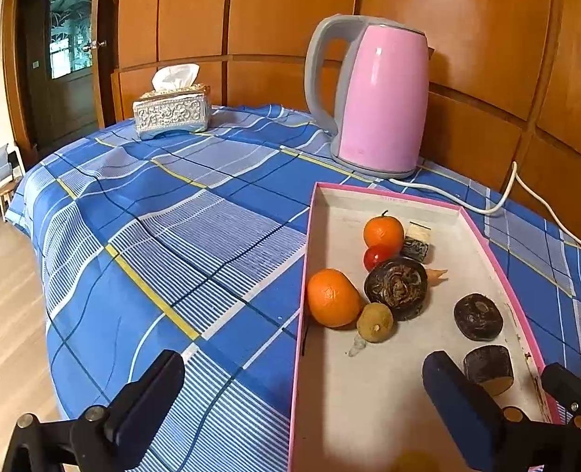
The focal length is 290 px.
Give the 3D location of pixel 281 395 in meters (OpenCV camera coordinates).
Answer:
(-0.006, 0.097, 0.155)

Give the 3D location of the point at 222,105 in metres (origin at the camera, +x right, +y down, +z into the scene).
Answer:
(-0.206, -0.396, 0.781)

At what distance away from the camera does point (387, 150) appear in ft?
1.264

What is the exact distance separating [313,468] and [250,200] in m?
0.290

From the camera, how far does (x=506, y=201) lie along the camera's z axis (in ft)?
1.363

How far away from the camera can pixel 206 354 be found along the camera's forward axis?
176 mm

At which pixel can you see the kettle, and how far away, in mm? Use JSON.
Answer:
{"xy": [380, 97], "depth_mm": 345}

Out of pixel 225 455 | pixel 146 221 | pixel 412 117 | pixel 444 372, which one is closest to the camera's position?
pixel 444 372

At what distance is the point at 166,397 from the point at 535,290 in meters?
0.379

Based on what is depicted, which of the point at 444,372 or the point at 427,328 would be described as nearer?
the point at 444,372

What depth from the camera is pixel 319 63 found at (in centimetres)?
34.4

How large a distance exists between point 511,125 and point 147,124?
73.5cm

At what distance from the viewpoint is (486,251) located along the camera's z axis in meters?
0.245

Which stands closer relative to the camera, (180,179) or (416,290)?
(416,290)

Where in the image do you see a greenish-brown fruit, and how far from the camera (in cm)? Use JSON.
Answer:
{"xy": [375, 323], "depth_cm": 17.8}

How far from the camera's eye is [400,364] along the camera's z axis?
0.174 metres

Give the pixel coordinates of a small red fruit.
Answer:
[376,256]

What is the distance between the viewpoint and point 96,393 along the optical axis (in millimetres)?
180

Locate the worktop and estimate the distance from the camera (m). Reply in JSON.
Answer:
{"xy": [166, 232], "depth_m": 0.285}

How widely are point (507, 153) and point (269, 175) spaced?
1.472ft

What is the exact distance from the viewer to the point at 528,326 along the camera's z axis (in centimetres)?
16.4

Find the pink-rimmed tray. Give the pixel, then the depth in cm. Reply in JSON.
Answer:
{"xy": [468, 273], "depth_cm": 25.3}
